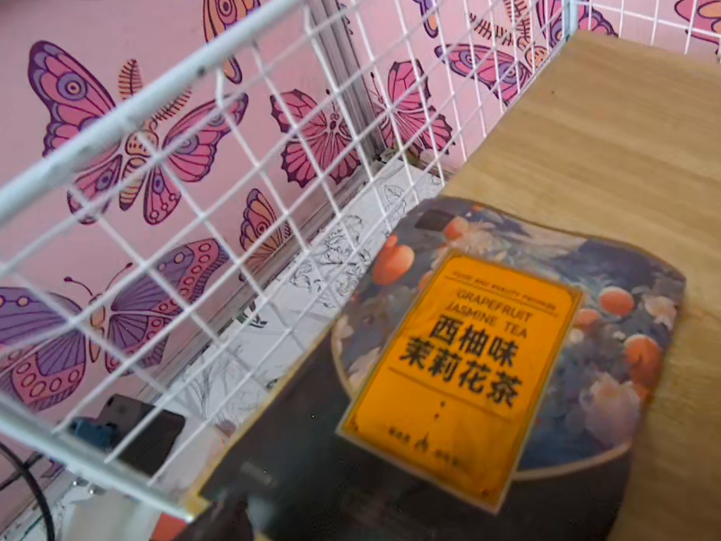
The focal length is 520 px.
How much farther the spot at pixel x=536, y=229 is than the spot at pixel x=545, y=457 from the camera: 1.5 in.
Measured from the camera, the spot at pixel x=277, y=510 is 4.5 in away.
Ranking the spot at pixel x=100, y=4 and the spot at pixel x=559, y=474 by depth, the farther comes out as the spot at pixel x=100, y=4.
